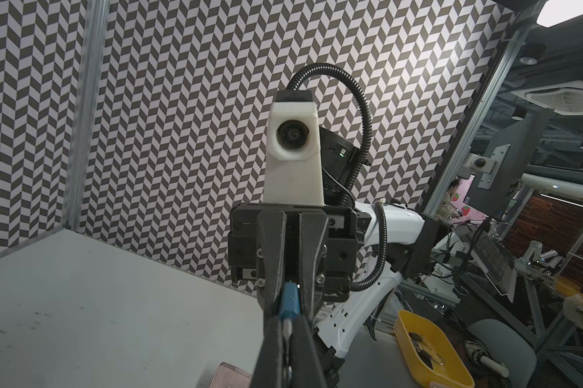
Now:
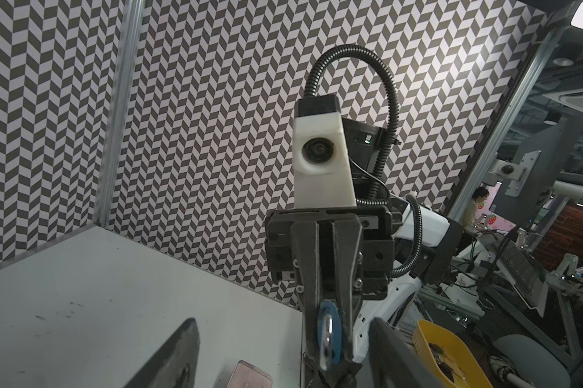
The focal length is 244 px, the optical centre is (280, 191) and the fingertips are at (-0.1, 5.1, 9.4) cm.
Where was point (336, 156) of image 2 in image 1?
[309, 143]
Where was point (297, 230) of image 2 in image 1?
[264, 219]
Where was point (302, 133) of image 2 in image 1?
[278, 112]
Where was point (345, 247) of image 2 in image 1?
[310, 240]
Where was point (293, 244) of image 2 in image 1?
[258, 234]
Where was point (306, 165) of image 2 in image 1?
[280, 150]
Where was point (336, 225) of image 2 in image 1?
[304, 217]
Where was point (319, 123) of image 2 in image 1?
[296, 107]
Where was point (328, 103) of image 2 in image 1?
[306, 95]
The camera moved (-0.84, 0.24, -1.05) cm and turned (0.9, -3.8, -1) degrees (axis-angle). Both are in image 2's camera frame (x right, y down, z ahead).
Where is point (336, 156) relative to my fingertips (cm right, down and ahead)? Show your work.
Same point in image 1: (309, 143)
Lens distortion: small
Corrected for the turn = (309, 143) rotated by (-0.9, 3.8, 1) degrees = (326, 147)
Disparity in x = 326 - 336 = -10 px
Pixels from centre = 326 - 280 = 46 px
Depth = (focal length × move right - pixels from centre × move ahead) / disparity = (244 × (-0.84) - 46 × (-1.05)) / (-10) = (-204.96 - (-48.3)) / (-10) = -156.66 / (-10) = 15.7 cm
Right of the camera ≈ 3.6 cm
Down from the camera ≈ -2.1 cm
From the fingertips = (right, down, depth) - fingertips = (3.6, -2.1, 15.7) - (-0.1, 5.1, 9.4) = (3.7, -7.2, 6.3) cm
Is that point where the fingertips would close? no
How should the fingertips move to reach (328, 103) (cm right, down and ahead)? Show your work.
Same point in image 1: (306, 95)
Lens distortion: small
Corrected for the turn = (306, 95) rotated by (-0.9, 3.8, 1) degrees = (324, 99)
Disparity in x = 324 - 328 = -4 px, too small to triangulate
Depth by eye ≈ 16.2 cm
Right of the camera ≈ 3.2 cm
Down from the camera ≈ -5.5 cm
From the fingertips = (right, down, depth) - fingertips = (3.2, -5.5, 16.2) - (-0.1, 5.1, 9.4) = (3.3, -10.6, 6.8) cm
Is that point where the fingertips would close? no
